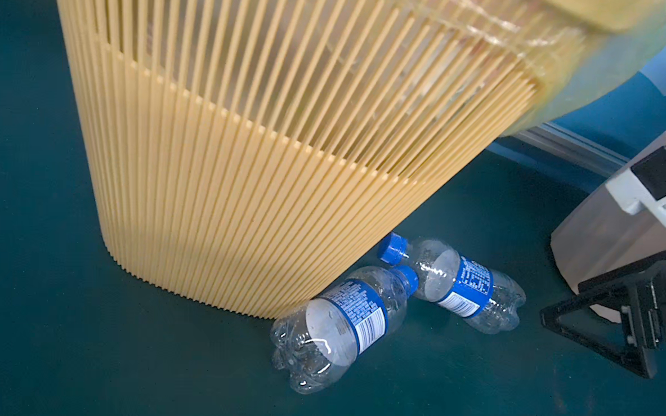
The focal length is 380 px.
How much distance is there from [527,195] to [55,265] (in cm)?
65.5

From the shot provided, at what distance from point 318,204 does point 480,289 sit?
254 millimetres

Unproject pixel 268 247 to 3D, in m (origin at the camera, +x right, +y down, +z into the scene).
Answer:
(-0.041, 0.024, 0.234)

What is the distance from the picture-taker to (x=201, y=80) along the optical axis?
14.8 cm

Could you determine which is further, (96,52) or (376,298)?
(376,298)

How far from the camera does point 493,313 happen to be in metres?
0.391

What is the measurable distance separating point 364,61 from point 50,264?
27.2 centimetres

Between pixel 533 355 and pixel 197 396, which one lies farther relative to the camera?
pixel 533 355

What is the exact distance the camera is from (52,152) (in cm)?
31.5

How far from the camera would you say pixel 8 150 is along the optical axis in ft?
0.980

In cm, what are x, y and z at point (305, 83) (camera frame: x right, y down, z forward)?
(-1.1, -4.2, 14.0)

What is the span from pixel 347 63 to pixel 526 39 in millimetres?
55

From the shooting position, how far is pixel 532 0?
0.368 feet

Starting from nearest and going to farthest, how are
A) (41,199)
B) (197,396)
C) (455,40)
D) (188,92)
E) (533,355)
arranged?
1. (455,40)
2. (188,92)
3. (197,396)
4. (41,199)
5. (533,355)

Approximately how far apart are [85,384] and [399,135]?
9.81 inches

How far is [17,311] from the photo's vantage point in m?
0.243

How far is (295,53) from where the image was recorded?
134mm

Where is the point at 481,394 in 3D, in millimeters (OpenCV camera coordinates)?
(149, 177, 387)

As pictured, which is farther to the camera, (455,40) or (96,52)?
(96,52)

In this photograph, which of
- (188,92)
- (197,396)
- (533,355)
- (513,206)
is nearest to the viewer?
(188,92)

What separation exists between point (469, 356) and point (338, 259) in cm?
24.2

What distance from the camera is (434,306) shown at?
0.423m

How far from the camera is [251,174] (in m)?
0.181
